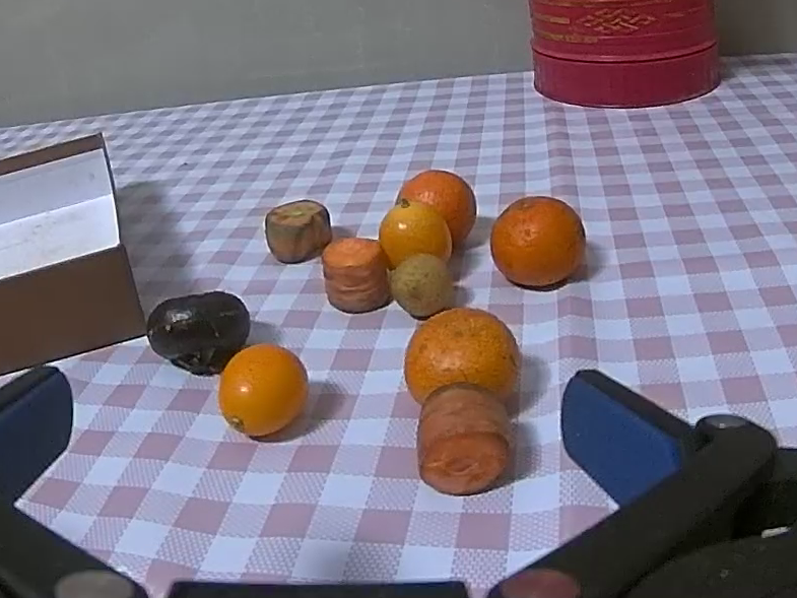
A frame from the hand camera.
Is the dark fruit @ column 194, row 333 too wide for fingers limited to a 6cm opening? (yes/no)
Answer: no
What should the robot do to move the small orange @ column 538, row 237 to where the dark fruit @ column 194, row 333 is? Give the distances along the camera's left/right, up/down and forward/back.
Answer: 13.9cm left, then 3.7cm down, then 1.4cm back
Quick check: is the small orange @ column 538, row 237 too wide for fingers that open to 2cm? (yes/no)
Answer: yes
